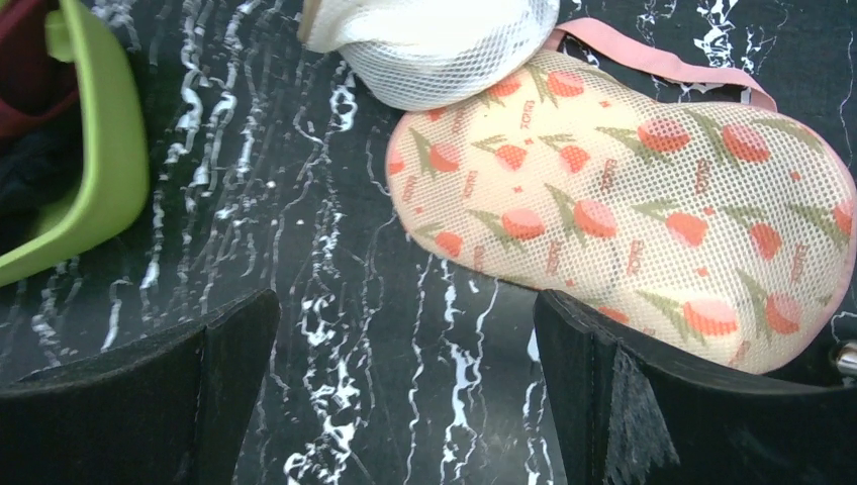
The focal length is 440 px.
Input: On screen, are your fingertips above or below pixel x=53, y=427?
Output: above
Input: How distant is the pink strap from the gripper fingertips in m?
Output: 0.301
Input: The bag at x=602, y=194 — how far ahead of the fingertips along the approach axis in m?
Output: 0.116
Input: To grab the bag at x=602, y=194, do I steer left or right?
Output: right
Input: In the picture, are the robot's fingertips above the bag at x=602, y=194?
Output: no
